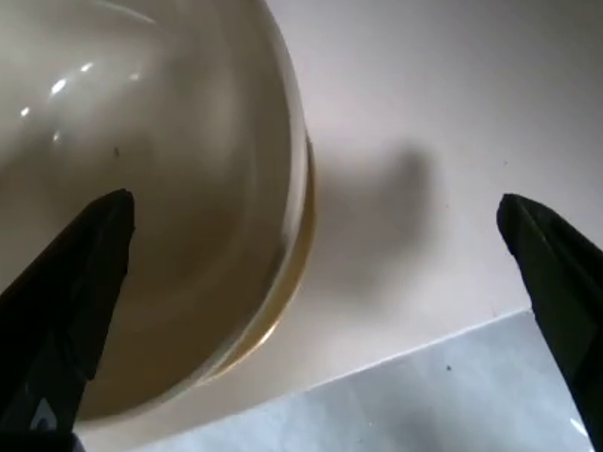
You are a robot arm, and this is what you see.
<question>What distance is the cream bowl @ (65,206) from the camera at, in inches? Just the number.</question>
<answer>7.1</answer>
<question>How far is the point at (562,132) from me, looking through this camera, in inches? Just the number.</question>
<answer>7.0</answer>
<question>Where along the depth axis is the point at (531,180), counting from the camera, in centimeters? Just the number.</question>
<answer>17.9</answer>
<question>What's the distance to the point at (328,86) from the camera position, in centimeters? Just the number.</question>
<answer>20.0</answer>
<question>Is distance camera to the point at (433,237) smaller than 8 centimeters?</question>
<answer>No</answer>
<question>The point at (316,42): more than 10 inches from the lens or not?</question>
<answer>No</answer>
